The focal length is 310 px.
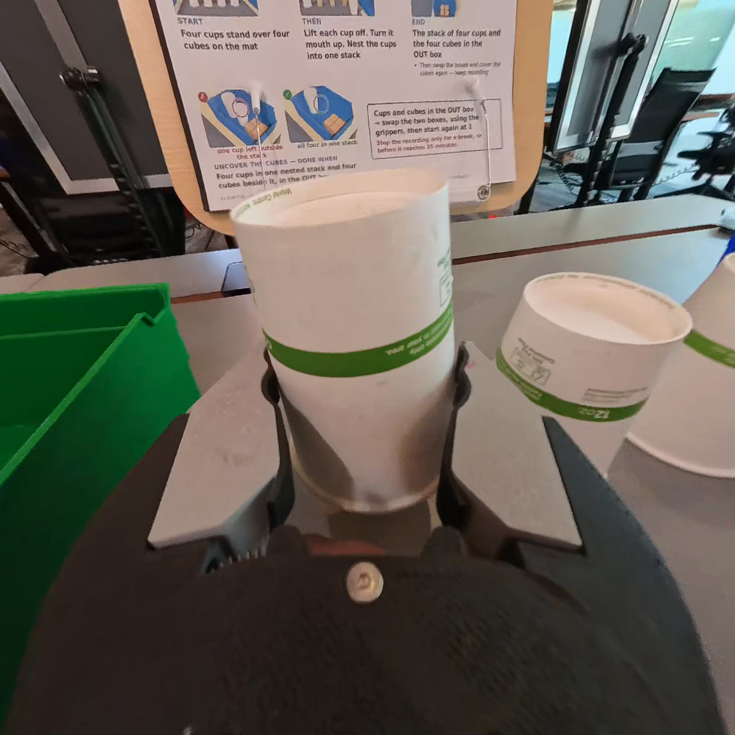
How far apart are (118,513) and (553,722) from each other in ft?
0.260

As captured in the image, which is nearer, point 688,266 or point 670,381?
point 670,381

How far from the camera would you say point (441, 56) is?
0.261 m

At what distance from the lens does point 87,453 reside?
123 mm

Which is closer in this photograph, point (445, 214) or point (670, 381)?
point (445, 214)

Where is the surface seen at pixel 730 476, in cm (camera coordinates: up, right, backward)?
(-6.5, 21.7, -18.4)

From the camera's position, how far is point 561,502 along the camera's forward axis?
0.217 feet

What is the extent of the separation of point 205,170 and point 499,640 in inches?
12.71

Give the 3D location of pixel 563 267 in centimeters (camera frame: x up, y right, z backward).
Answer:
(13.4, 26.3, -41.4)

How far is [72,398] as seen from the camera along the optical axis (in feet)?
0.381

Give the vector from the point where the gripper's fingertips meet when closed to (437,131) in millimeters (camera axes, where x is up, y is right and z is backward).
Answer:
(197, 63, -124)

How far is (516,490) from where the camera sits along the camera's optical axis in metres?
0.068

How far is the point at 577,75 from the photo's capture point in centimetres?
59.4

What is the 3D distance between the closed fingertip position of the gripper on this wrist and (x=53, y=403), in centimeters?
24.7

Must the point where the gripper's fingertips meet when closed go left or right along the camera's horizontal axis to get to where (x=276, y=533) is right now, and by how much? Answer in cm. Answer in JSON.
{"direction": "left", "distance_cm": 1.7}

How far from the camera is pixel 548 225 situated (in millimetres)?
546

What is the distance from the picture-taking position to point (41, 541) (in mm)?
104

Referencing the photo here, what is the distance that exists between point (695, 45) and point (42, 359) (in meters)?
7.674

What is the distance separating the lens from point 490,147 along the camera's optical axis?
0.287 meters

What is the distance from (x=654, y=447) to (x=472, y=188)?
0.237 m

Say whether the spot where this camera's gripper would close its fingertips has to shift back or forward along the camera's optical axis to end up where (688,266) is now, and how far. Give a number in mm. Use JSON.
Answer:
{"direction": "forward", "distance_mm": 250}

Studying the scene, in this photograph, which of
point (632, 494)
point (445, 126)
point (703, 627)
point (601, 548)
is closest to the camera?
point (601, 548)

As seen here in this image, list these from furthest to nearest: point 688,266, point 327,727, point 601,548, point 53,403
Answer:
point 688,266
point 53,403
point 601,548
point 327,727

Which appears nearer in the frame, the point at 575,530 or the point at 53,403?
the point at 575,530

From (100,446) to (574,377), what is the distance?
20.3 cm

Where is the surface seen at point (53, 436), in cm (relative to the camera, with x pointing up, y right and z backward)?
(-2.4, -11.0, -10.8)
